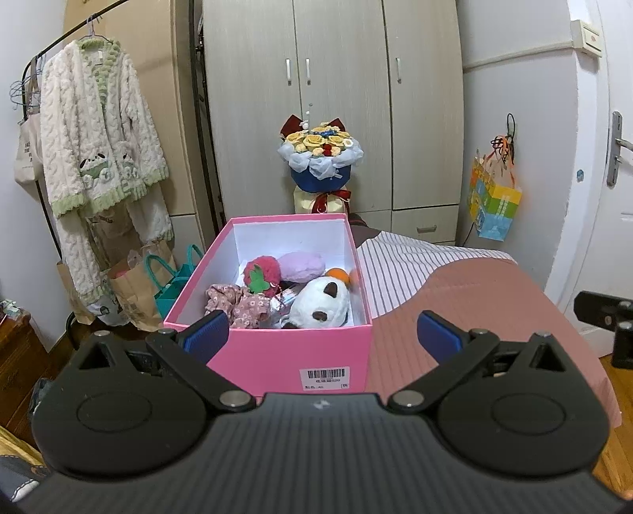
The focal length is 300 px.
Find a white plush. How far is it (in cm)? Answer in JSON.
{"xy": [315, 309], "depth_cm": 36.8}
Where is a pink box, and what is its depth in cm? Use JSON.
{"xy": [262, 361], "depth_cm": 27.2}
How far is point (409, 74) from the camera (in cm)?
101.0
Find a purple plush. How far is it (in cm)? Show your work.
Location: (300, 266)
Edge pixels: (279, 267), (325, 267)
Size in pixels = 325 - 279 = 46 px
Actual size ≈ 6.6 cm
Depth = focal length × actual size / size in pixels = 300 × 6.6 / 46 = 43.0 cm
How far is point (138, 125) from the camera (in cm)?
94.4
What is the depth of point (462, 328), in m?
0.39
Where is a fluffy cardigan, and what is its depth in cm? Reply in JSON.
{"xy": [104, 157], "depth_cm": 78.6}
